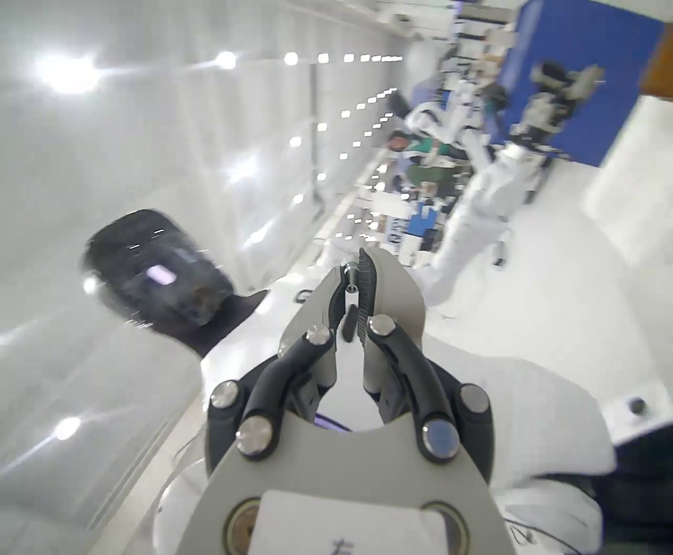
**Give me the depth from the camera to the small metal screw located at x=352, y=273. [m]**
Roughly 0.124m

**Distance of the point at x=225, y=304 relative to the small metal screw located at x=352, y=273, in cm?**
Roughly 37.6cm

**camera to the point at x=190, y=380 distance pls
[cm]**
Roughly 408.4cm

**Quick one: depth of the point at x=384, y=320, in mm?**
Roughly 88mm

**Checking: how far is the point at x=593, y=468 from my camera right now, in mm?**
Roughly 330mm

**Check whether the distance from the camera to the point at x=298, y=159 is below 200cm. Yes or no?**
No

